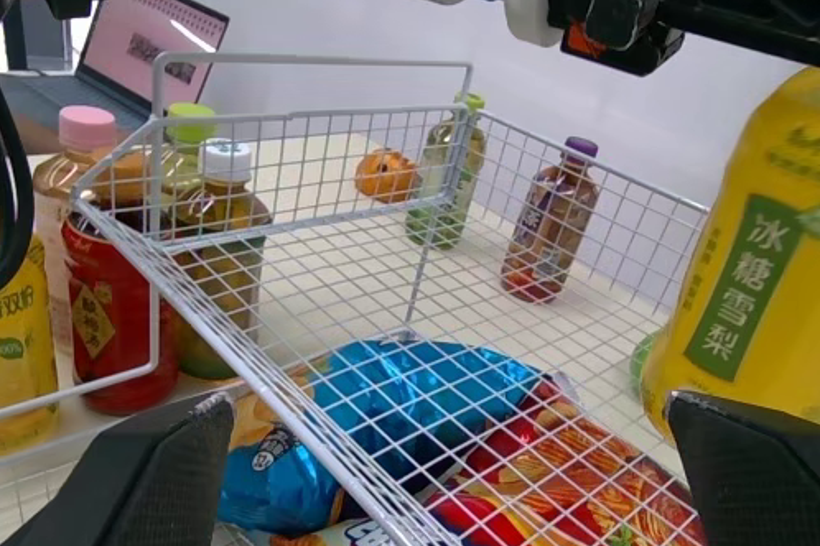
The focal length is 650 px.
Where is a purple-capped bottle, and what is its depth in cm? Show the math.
Position in the image: (560, 201)
Edges: (523, 298), (584, 140)
Span in the image = √((584 - 523)² + (298 - 140)²) = 169 px
True span ≈ 15.3 cm
Depth = focal length × true span / span in the image = 650 × 15.3 / 169 = 58.8 cm
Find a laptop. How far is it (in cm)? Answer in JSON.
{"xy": [173, 30], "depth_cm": 102.6}
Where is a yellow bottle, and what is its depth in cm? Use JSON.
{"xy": [809, 260], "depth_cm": 16.3}
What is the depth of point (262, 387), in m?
0.171
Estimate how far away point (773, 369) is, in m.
0.183
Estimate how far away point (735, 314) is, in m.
0.182
